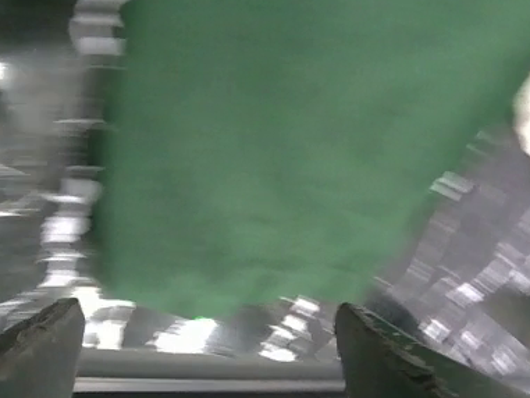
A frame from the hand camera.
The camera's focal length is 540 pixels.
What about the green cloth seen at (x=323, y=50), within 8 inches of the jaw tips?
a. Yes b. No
a
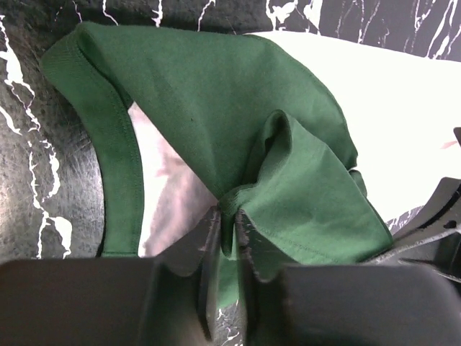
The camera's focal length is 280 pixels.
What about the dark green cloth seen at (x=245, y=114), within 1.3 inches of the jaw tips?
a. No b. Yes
a
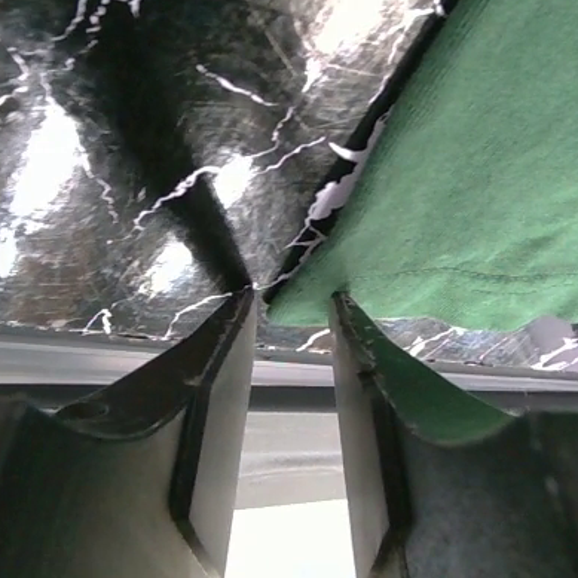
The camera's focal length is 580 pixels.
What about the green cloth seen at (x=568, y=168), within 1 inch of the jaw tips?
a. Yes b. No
b
